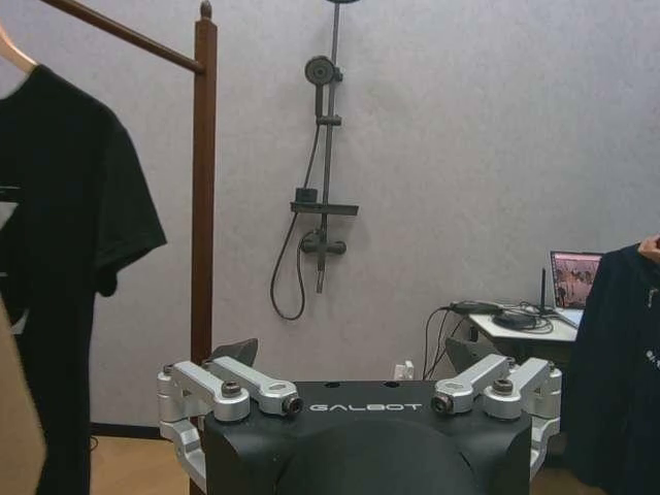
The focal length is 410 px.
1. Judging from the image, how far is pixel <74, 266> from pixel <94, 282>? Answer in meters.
Around 0.031 m.
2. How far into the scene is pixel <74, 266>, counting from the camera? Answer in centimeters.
Around 53.4 cm.
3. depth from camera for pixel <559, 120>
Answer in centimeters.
Around 173.3 cm.
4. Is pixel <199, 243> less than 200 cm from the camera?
Yes.
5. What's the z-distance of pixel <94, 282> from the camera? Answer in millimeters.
Around 546 mm.
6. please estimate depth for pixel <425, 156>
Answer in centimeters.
Around 176.4 cm.
